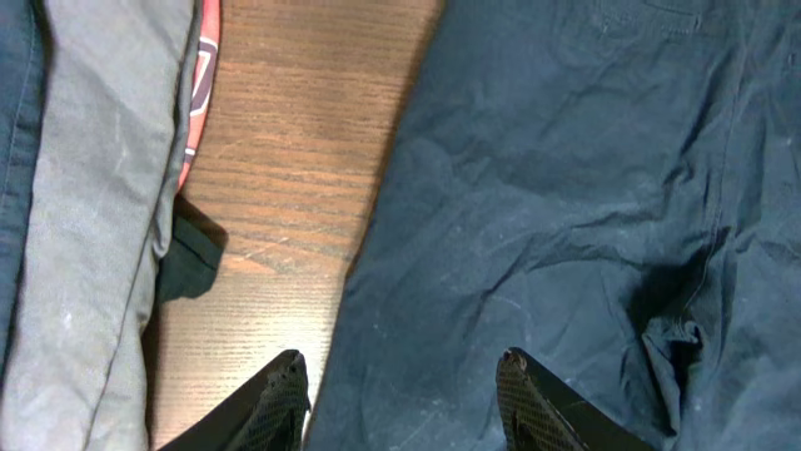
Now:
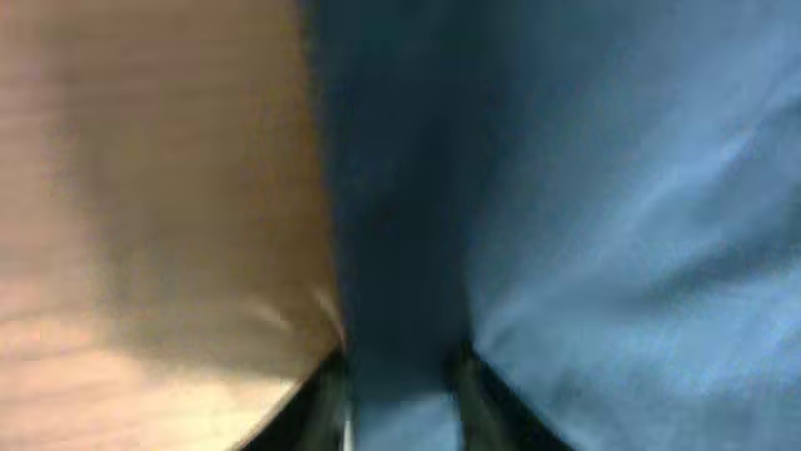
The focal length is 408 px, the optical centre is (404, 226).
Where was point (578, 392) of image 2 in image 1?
[523, 260]
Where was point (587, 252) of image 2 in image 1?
[528, 207]
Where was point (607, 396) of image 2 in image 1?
[533, 265]
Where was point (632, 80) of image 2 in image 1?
[542, 159]
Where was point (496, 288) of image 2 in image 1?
[499, 212]
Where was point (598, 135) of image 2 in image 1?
[532, 172]
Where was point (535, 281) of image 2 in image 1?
[511, 213]
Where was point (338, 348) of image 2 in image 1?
on the gripper
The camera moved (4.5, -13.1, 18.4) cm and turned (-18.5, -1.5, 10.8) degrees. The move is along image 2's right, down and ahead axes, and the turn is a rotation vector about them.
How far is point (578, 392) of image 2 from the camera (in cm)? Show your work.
Same point in image 1: (523, 260)
Lens distortion: small
Without the rotation = (523, 260) rotated by (18.5, 1.5, -10.8) degrees = (531, 101)
Shift in y = 101 − 392 = -291 px
Pixels from centre = 101 − 226 = -125 px
Depth = (focal length × move down − pixels from centre × move ahead) / shift = (408 × (-13.1) − (-125) × 18.4) / (-291) = (-5344.8 − (-2300)) / (-291) = -3044.8 / (-291) = 10.5 cm
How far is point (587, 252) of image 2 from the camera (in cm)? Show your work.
Same point in image 1: (528, 207)
Lens distortion: small
Without the rotation = (528, 207) rotated by (18.5, 1.5, -10.8) degrees = (531, 41)
Shift in y = 41 − 252 = -211 px
Pixels from centre = 41 − 226 = -185 px
Depth = (focal length × move down − pixels from centre × move ahead) / shift = (408 × (-13.1) − (-185) × 18.4) / (-211) = (-5344.8 − (-3404)) / (-211) = -1940.8 / (-211) = 9.2 cm
